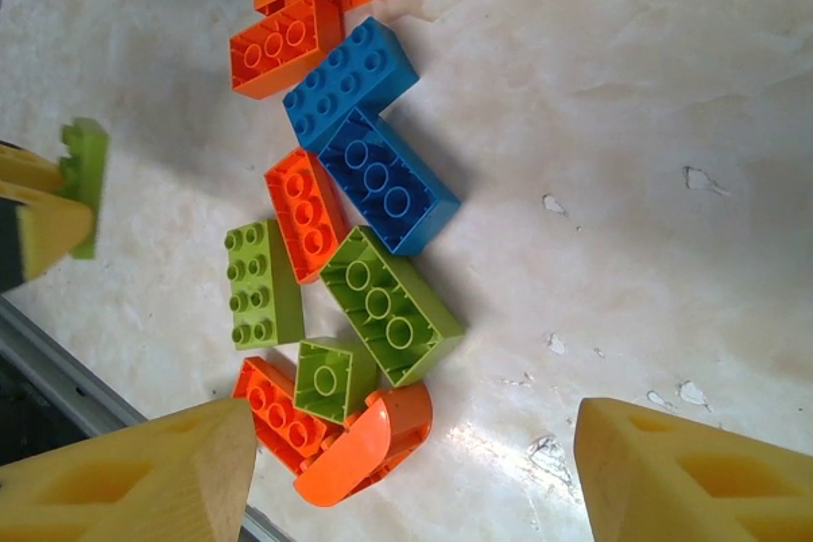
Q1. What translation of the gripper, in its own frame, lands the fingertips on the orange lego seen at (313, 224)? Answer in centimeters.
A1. Left 4.8 centimetres, then down 4.2 centimetres, then forward 16.9 centimetres.

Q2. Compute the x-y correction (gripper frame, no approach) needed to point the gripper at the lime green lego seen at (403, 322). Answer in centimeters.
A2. Left 0.3 centimetres, then down 6.1 centimetres.

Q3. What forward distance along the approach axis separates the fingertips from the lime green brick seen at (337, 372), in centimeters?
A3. 11.4 centimetres.

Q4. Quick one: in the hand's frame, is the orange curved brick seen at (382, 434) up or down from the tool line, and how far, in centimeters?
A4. Down 9.0 centimetres.

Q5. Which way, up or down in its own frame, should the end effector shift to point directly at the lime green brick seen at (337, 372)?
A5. Down.

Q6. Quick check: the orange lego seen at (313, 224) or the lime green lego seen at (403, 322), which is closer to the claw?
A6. The lime green lego.

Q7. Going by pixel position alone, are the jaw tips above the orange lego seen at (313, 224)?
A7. No.

